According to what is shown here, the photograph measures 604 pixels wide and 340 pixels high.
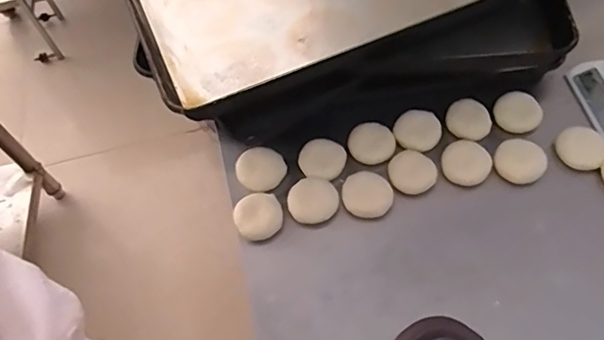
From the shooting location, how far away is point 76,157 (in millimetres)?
1661

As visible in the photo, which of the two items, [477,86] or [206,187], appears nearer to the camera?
[477,86]

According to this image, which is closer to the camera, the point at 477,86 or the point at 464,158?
the point at 464,158

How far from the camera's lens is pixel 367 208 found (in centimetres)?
69.0

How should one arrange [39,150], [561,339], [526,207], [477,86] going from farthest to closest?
[39,150] > [477,86] > [526,207] > [561,339]

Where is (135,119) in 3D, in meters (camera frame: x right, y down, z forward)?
(-0.560, -0.168, 1.685)

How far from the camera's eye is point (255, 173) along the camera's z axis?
0.721 m

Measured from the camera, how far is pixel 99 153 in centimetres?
166.9

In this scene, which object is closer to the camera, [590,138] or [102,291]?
[590,138]

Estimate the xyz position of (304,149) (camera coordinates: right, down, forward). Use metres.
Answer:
(0.004, -0.031, 0.739)

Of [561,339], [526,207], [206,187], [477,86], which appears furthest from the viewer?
[206,187]

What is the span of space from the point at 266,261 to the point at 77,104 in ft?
4.462

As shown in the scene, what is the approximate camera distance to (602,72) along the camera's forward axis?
0.767m

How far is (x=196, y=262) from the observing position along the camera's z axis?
6.564 ft

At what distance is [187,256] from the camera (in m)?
1.978

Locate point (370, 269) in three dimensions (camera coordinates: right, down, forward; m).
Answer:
(0.090, 0.130, 0.655)

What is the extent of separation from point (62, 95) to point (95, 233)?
0.515 meters

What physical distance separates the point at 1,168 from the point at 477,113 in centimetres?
135.9

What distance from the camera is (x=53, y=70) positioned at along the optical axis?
1.890m

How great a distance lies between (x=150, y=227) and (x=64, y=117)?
49.9 centimetres

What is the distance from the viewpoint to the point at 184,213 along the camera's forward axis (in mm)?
1918

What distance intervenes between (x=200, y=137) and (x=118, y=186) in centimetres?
33.8

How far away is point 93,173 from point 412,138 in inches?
51.48
